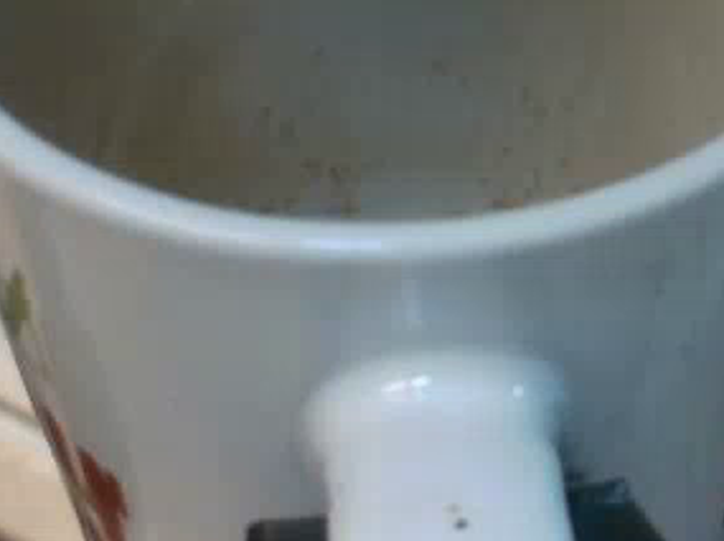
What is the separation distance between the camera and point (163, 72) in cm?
17.0

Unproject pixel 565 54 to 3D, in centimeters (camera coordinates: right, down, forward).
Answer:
(2.3, -2.5, 17.8)

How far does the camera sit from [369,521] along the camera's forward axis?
3.93 inches

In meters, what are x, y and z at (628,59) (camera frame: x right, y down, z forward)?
(0.030, -0.023, 0.171)

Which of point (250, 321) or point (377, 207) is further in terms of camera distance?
point (377, 207)

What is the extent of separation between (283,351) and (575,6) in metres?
0.078

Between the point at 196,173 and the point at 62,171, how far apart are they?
6.9cm

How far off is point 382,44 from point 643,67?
0.032 meters

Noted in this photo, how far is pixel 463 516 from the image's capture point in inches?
3.94

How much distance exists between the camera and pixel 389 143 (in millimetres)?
190

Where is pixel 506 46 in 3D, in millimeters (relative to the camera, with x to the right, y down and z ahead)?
(17, -26, 181)

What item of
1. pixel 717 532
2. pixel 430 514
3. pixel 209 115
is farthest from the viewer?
pixel 209 115

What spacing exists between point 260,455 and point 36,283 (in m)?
0.022

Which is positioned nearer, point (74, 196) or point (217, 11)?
point (74, 196)

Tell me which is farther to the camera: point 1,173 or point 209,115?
point 209,115

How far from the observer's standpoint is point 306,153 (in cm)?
18.8

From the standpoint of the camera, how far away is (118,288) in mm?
115

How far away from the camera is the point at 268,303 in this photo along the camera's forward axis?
108 millimetres

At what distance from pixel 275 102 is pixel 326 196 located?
0.052ft

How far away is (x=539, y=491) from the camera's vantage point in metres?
0.102

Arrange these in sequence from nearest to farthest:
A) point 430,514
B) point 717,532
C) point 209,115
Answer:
point 430,514
point 717,532
point 209,115

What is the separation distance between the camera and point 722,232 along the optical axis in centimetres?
11.3
